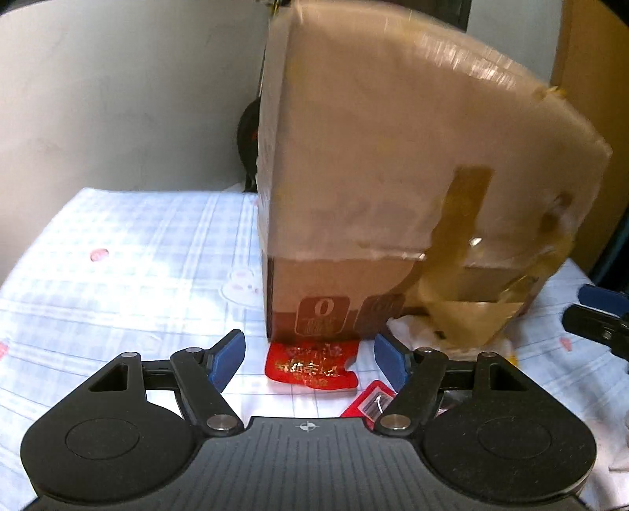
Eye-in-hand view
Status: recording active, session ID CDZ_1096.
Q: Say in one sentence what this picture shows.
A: A black gripper with blue pads is in front of a taped cardboard box and some red packets on a checked cloth.
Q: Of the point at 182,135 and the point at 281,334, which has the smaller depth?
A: point at 281,334
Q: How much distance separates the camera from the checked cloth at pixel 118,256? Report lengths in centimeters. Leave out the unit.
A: 27
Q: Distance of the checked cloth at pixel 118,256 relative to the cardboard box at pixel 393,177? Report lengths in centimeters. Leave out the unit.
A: 28
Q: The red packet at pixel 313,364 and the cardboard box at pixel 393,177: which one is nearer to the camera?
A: cardboard box
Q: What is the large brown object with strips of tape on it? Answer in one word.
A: Box
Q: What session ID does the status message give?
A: CDZ_1096
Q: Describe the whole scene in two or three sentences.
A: A brown cardboard box patched with tape stands on a surface covered with a pale blue and white checked cloth. Two red packets lie near the base of the box, and a black gripper with blue pads reaches in from the bottom of the view. A plain pale wall is visible behind on the left.
